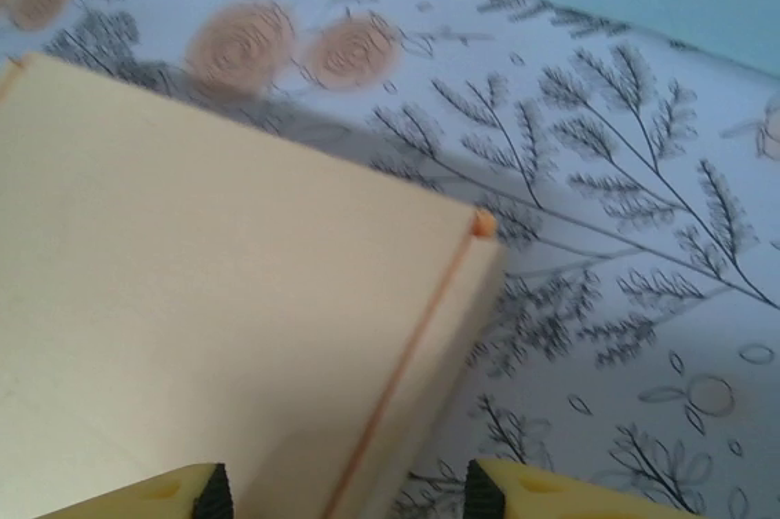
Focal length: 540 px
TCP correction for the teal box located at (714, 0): Right by 8.9 centimetres / up by 7.9 centimetres.
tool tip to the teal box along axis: 7.5 centimetres.
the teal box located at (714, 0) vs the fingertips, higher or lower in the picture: Higher.
